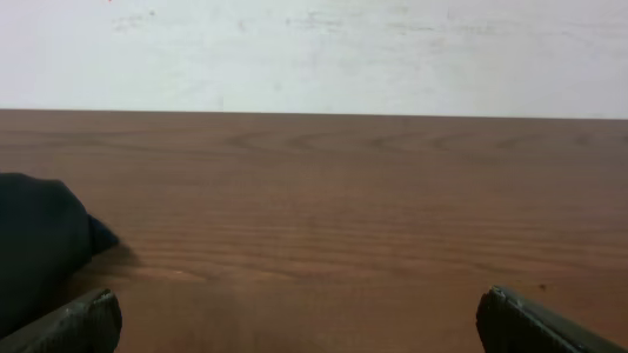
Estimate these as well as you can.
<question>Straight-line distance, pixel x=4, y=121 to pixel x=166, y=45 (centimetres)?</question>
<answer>Approx. 25.9 centimetres.</answer>
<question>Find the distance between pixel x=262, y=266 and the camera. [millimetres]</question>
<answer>Approx. 331 millimetres.</answer>
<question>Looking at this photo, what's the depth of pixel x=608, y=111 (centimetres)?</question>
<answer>Approx. 67.1 centimetres.</answer>
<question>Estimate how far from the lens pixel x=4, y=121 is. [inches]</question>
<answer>Approx. 20.8 inches.</answer>
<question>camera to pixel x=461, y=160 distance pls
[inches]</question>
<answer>Approx. 20.5 inches.</answer>
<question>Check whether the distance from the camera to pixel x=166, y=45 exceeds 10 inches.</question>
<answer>Yes.</answer>
